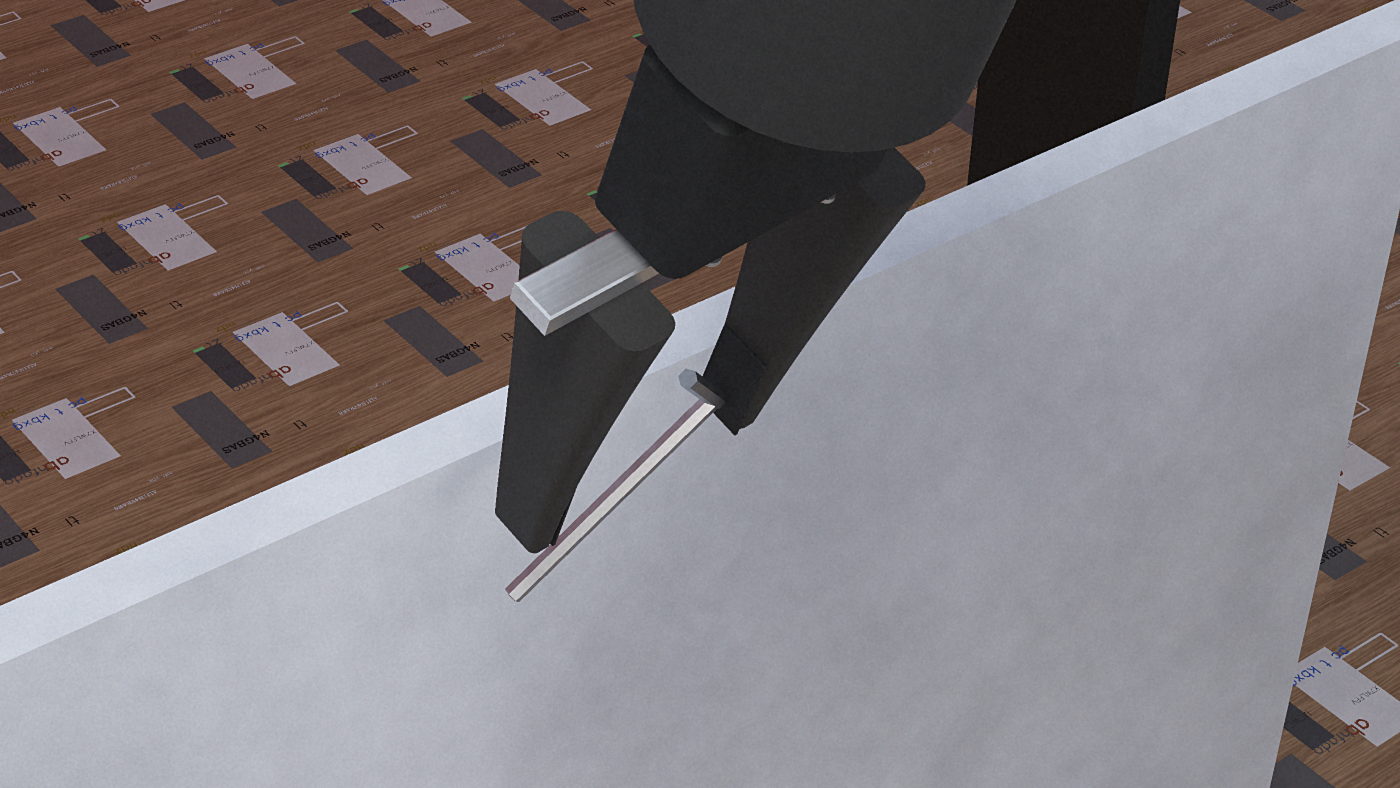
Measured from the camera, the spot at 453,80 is two hundred seventy centimetres away.
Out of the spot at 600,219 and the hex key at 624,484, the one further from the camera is the spot at 600,219.
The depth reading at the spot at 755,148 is fifty-one centimetres.
